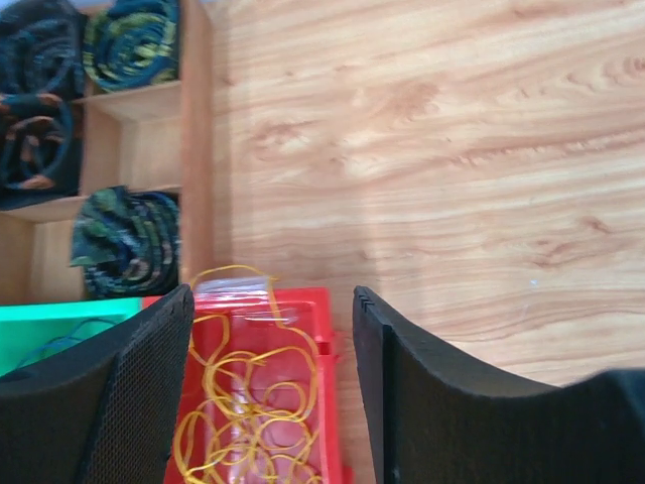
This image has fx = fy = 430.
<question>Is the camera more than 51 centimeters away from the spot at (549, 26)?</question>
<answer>no</answer>
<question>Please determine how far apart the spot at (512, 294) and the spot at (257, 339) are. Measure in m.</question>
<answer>It comes to 0.186 meters.</answer>
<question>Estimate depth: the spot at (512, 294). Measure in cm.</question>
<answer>31.1 centimeters, roughly.</answer>
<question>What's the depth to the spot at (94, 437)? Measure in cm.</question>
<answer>Roughly 6.9 centimeters from the viewpoint.</answer>
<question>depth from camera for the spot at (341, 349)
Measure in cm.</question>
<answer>I'd estimate 32.1 centimeters.</answer>
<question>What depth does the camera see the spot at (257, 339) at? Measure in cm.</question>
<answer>Approximately 32.8 centimeters.</answer>
